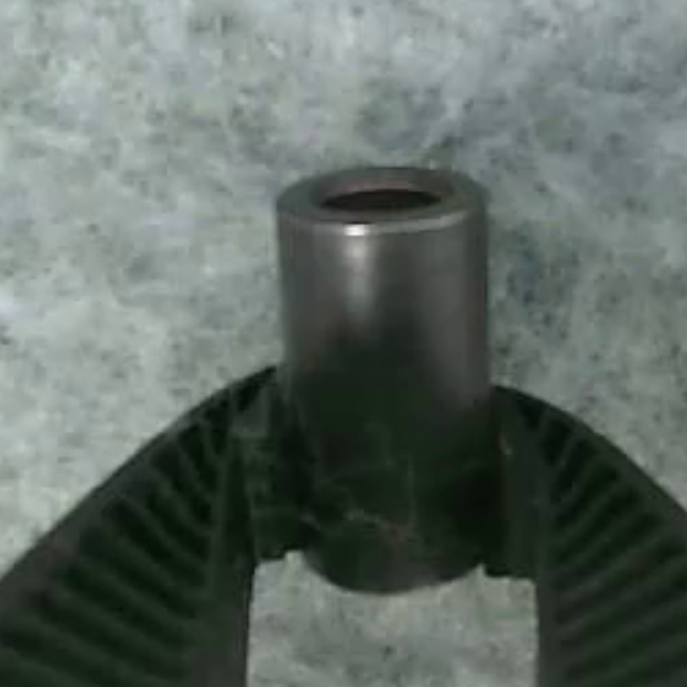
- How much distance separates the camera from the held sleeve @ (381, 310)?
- around 10.4 centimeters
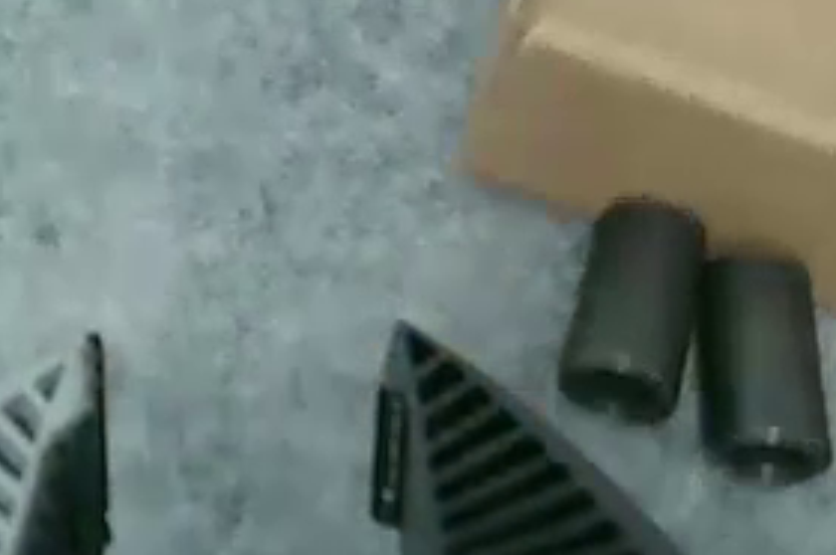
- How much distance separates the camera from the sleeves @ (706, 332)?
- around 20.2 centimeters
